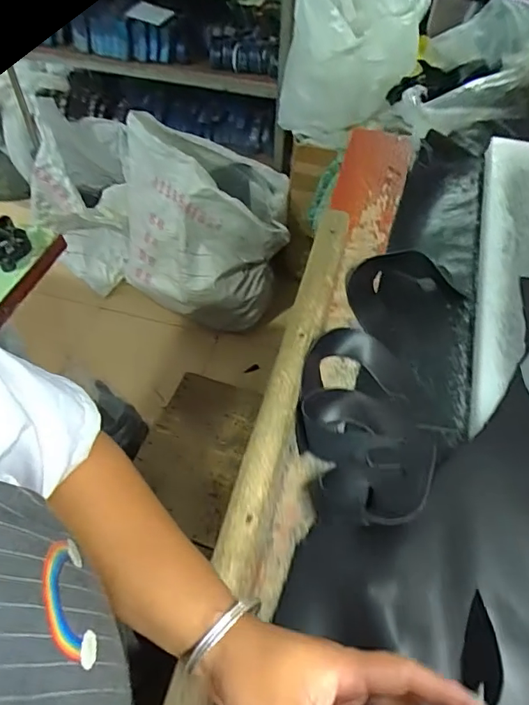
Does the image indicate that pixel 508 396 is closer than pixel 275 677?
No

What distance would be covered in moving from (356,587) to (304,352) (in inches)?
10.04

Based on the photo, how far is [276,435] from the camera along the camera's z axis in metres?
0.533

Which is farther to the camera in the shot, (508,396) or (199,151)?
(199,151)

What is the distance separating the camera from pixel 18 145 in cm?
189.2

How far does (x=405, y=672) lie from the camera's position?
29.1 centimetres

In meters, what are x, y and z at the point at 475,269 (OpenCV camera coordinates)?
(0.322, -0.127, 0.777)

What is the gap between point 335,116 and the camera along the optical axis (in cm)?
144.8

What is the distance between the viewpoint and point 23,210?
6.098 feet

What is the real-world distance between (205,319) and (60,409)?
1.491 m

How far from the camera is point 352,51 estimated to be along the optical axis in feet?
4.265

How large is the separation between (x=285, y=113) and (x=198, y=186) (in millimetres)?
318

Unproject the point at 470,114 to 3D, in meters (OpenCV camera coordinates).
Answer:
(0.505, -0.583, 1.243)

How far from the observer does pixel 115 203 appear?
1715 mm

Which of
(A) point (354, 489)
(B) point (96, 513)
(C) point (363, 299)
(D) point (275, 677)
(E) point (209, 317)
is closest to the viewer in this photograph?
(D) point (275, 677)

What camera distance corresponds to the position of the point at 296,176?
5.550 ft

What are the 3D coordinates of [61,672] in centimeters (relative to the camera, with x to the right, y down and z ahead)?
(-9.5, 14.9, 23.6)

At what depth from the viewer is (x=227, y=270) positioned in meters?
1.717

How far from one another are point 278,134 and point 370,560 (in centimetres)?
138.0

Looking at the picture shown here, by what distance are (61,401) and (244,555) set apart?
22.1 cm

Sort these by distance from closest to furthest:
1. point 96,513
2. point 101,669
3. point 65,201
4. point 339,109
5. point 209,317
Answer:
point 101,669 < point 96,513 < point 339,109 < point 65,201 < point 209,317

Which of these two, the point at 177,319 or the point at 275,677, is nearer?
the point at 275,677

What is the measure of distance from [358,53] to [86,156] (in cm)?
90.0
